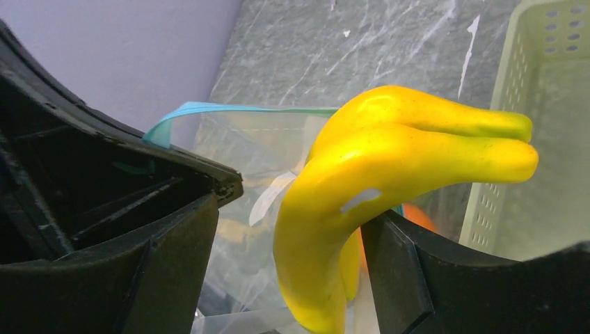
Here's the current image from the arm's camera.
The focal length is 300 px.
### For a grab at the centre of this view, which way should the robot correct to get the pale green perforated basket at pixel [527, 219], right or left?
right

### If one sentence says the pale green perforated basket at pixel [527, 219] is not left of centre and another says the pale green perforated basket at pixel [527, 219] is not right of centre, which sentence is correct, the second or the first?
the first

